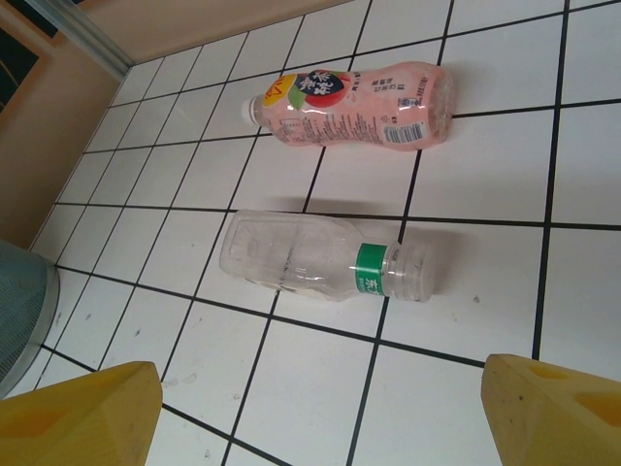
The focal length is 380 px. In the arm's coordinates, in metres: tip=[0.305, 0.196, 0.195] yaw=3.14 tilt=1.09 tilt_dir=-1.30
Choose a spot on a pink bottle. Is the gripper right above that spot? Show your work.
Pink bottle: pixel (359, 106)
Spot straight below the gripper: (457, 434)
Offset right in the picture ≈ -0.016 m
Offset up in the picture ≈ 0.238 m
Picture right, in the arm's axes = (cos(yaw), sin(yaw)) = (cos(3.14), sin(3.14)) = (-1.000, 0.002)
Picture up, in the arm's axes = (-sin(yaw), cos(yaw)) = (-0.002, -1.000)
Move = offset right × picture right + offset up × picture up = -0.016 × (-1.000, 0.002) + 0.238 × (-0.002, -1.000) = (0.016, -0.238) m
Target = tip + move = (0.305, 0.196) + (0.016, -0.238) = (0.321, -0.042) m
Distance to move = √(0.016² + (-0.238)²) = 0.239 m
Lined up (within 0.02 m)? 0.239 ≥ 0.02, so no
